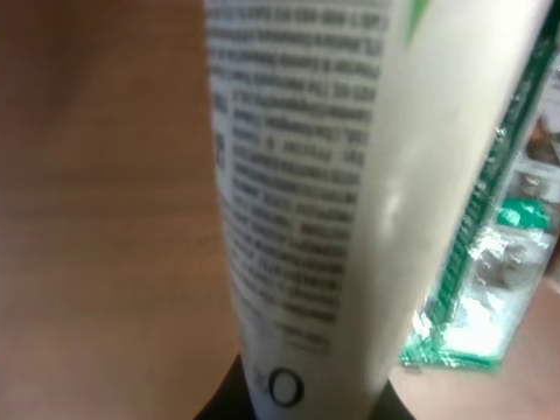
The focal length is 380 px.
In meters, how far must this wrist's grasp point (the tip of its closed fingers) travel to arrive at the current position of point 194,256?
0.179

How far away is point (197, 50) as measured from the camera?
0.731ft

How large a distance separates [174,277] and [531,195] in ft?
0.840

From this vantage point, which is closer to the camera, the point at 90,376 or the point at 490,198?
the point at 490,198

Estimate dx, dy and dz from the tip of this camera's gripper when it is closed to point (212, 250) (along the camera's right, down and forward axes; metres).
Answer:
(-0.051, -0.007, 0.167)

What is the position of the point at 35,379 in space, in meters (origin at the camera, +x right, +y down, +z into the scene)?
(-0.176, 0.123, 0.281)

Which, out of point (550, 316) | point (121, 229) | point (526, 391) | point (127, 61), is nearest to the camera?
point (127, 61)

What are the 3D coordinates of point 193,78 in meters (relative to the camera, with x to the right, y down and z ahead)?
(-0.051, -0.078, 0.227)

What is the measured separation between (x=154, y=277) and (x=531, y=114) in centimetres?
27.6

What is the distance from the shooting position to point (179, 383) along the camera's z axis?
11.55 inches

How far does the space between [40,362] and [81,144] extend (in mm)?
162

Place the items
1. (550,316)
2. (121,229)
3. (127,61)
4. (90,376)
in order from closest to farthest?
(127,61) → (121,229) → (90,376) → (550,316)

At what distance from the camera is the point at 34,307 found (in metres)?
0.264

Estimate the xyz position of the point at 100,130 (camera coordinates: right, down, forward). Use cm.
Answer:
(-10.7, -4.8, 23.2)

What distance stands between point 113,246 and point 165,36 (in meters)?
0.136

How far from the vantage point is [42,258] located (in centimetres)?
25.4

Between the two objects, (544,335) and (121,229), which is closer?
(121,229)

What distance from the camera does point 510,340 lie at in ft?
0.966

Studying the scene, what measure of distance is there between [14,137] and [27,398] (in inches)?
7.54

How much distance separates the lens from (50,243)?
9.88 inches

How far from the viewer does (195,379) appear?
29.4 centimetres

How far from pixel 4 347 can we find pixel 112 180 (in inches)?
5.73

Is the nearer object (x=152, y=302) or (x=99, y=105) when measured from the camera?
(x=99, y=105)

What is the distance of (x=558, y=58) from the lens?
0.232m

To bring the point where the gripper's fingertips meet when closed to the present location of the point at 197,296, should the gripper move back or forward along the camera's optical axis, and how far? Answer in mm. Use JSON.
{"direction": "forward", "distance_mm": 177}

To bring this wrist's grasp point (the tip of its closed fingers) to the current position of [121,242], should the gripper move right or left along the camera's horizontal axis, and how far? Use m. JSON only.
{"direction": "left", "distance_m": 0.109}

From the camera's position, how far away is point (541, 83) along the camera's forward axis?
0.235 m
